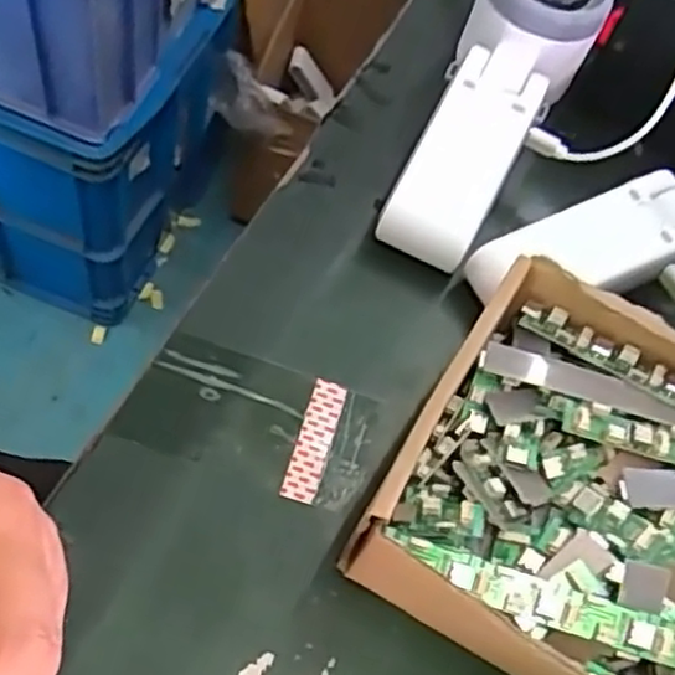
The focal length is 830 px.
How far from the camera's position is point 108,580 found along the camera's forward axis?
275 millimetres

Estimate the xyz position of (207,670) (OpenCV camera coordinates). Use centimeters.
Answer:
(-4.5, 11.4, 26.7)

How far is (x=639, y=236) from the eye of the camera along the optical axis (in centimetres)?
38.4

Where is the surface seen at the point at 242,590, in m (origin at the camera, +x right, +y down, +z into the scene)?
(-0.034, 0.091, 0.286)

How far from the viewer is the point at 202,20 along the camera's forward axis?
109.2cm

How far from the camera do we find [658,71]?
0.422 m

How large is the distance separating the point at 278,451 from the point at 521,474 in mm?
91

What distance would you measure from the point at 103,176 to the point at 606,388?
2.559 ft

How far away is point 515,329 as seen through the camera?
1.100 feet

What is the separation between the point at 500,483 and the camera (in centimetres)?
30.2

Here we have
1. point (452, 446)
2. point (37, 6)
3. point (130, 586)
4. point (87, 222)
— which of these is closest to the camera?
point (130, 586)

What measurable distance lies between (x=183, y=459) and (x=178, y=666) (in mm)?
79

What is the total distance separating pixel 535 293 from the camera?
1.100 feet

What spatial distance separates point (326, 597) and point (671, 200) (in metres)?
0.234

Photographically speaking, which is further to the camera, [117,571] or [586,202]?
[586,202]

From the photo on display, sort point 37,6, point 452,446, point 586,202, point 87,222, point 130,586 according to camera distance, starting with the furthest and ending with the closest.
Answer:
point 87,222 > point 37,6 > point 586,202 > point 452,446 > point 130,586

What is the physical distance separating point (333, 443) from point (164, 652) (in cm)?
10.5

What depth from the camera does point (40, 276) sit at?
3.829ft

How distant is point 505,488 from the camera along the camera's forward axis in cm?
30.1

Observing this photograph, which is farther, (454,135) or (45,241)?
(45,241)

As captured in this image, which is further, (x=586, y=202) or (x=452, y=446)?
(x=586, y=202)

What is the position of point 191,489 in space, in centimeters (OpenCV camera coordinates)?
(-5.5, 5.8, 30.4)

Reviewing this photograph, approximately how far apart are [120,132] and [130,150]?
0.025 meters
